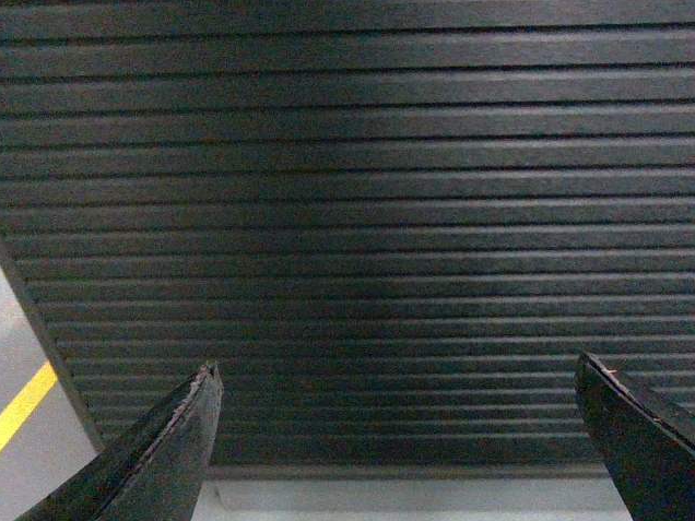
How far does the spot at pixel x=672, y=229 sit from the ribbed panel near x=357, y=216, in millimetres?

about 240 mm

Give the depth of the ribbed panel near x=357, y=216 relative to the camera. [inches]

about 13.1 in

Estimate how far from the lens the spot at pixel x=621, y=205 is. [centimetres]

about 32.0 cm

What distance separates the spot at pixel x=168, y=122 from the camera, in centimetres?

about 30.7 cm

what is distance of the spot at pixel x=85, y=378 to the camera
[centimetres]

about 41.6 cm

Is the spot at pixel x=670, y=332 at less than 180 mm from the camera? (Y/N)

N

